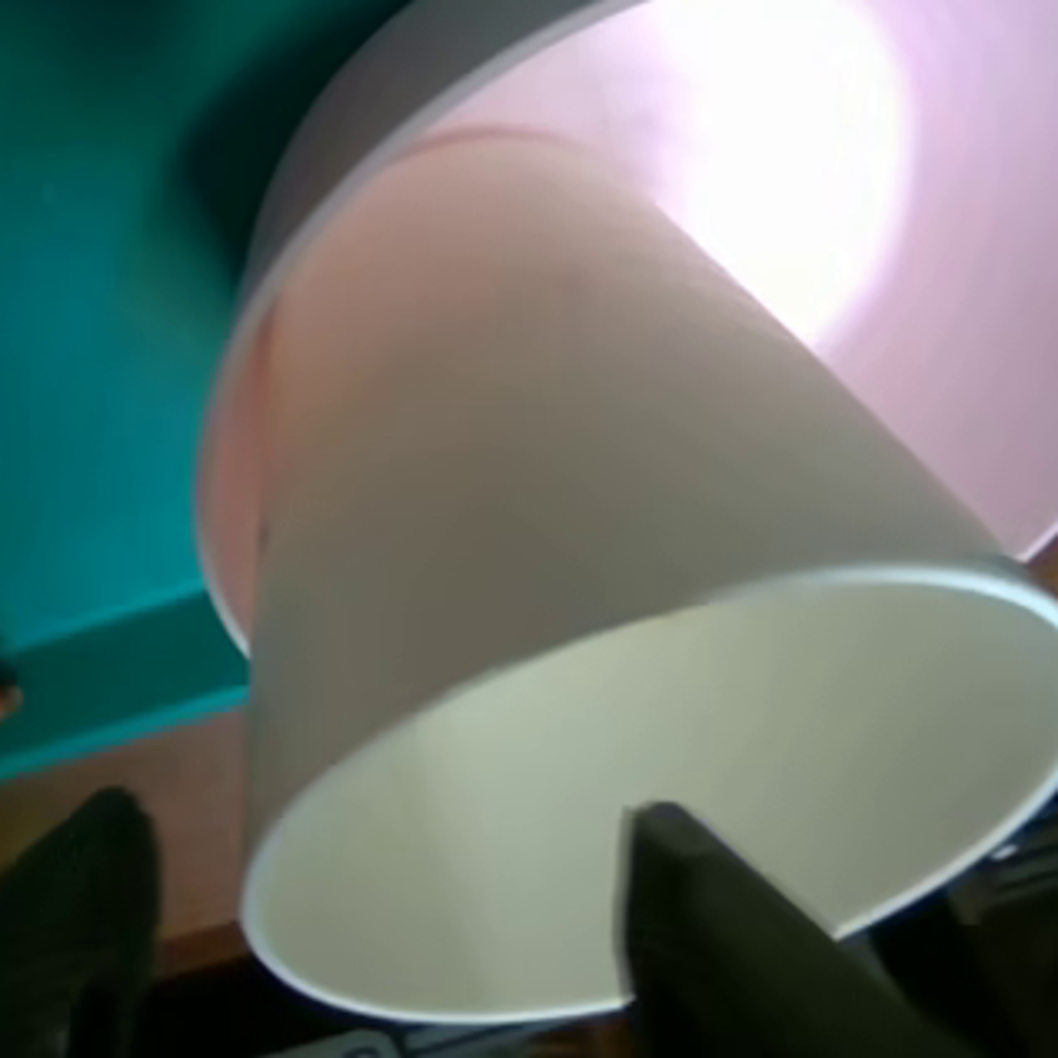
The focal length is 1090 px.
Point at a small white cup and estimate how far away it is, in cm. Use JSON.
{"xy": [637, 590], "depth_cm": 7.5}
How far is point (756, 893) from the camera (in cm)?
7.3
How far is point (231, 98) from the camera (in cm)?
13.4
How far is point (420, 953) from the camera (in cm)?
11.9
